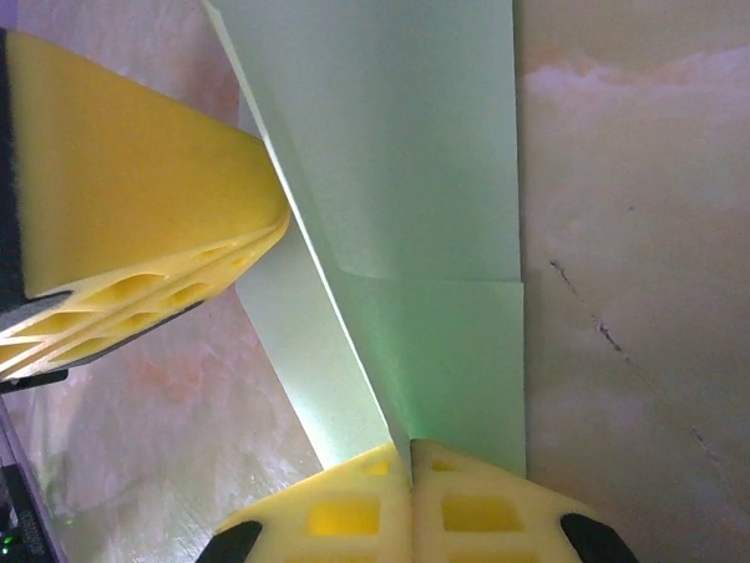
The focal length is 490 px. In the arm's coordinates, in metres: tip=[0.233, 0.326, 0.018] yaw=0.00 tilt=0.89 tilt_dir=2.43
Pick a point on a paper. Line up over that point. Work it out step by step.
Paper: pixel (378, 81)
Going straight down, the gripper lands at: (431, 459)
Offset right in the picture ≈ -0.004 m
Offset up in the picture ≈ 0.078 m
Picture right, in the arm's axes = (cos(yaw), sin(yaw)) = (cos(0.00), sin(0.00)) = (1.000, 0.000)
Picture up, in the arm's axes = (-sin(yaw), cos(yaw)) = (0.000, 1.000)
Move = offset right × picture right + offset up × picture up = -0.004 × (1.000, 0.000) + 0.078 × (0.000, 1.000) = (-0.004, 0.078) m
New position = tip + move = (0.233, 0.326) + (-0.004, 0.078) = (0.229, 0.404) m
Length of the move = √((-0.004)² + 0.078²) = 0.078 m
Lined up already (within 0.02 m)? 0.078 ≥ 0.02, so no
